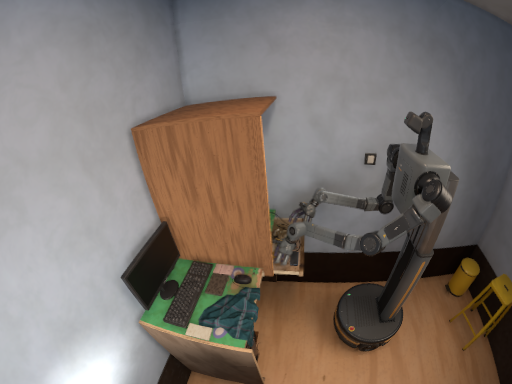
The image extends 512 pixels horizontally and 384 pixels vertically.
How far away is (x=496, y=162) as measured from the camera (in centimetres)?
108.1

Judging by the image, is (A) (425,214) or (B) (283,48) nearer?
(A) (425,214)

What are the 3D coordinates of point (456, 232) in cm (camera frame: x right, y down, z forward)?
(192.4, 38.9, 149.4)

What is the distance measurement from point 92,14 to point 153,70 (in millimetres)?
517

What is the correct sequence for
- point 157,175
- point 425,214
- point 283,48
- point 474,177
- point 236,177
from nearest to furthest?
point 425,214, point 236,177, point 157,175, point 283,48, point 474,177

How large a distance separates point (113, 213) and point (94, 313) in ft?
1.496

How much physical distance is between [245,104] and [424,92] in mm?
1174

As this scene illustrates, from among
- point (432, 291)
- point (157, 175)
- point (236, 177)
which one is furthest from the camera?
point (432, 291)

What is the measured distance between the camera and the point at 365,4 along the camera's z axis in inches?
34.48

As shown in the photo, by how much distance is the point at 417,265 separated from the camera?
100.5 centimetres

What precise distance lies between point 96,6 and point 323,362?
2622 millimetres

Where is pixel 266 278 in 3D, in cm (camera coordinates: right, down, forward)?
(10.8, 88.9, 216.5)

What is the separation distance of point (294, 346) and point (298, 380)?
1.037 feet

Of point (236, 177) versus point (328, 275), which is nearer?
point (236, 177)

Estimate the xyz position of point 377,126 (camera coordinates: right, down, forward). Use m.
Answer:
(0.792, -0.427, 1.258)

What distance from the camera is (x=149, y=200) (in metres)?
1.108

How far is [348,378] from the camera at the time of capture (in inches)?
46.68

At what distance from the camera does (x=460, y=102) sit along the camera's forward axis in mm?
996

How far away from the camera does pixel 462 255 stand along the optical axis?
159.3 cm

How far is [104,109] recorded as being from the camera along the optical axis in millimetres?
751

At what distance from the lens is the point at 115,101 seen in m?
0.808

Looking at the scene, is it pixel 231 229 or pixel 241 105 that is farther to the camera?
pixel 231 229

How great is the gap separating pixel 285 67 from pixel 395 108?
2.471 ft
